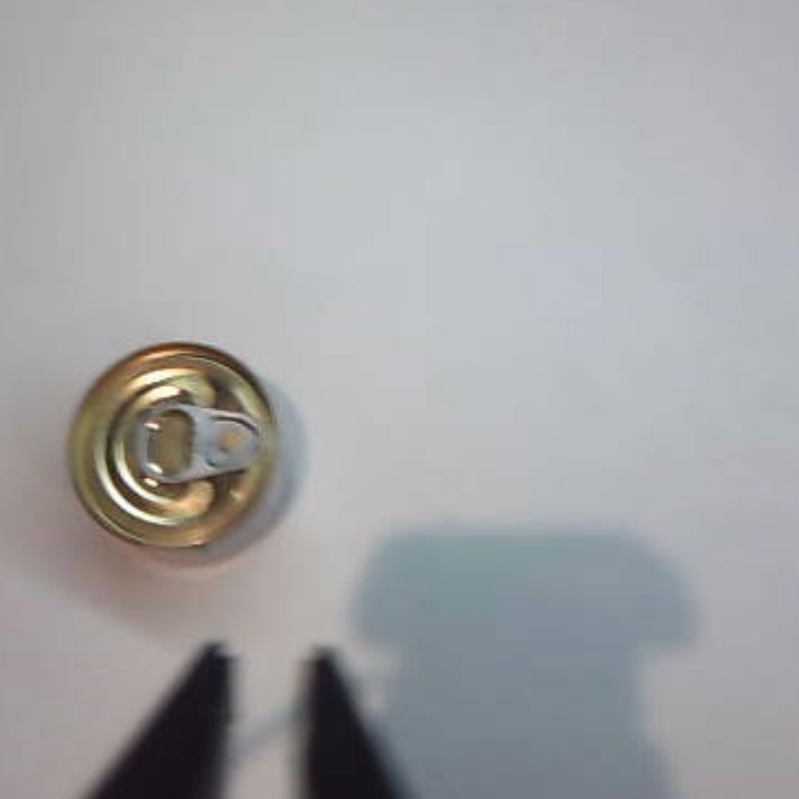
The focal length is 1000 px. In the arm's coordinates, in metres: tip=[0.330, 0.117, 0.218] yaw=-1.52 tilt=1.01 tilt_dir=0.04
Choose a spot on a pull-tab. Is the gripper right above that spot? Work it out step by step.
Pull-tab: pixel (227, 437)
Going straight down, the gripper lands at: (330, 751)
Offset right in the image ≈ -0.029 m
Offset up in the image ≈ 0.074 m
Image right, in the arm's axes = (cos(yaw), sin(yaw)) = (cos(-1.52), sin(-1.52)) = (0.051, -0.999)
Image up, in the arm's axes = (-sin(yaw), cos(yaw)) = (0.999, 0.051)
Move = offset right * image right + offset up * image up = -0.029 * (0.051, -0.999) + 0.074 * (0.999, 0.051) = (0.072, 0.033) m
Target = tip + move = (0.330, 0.117) + (0.072, 0.033) = (0.402, 0.150) m
Distance to move = sqrt(0.072^2 + 0.033^2) = 0.079 m
Lined up (within 0.02 m)? 0.079 >= 0.02, so no
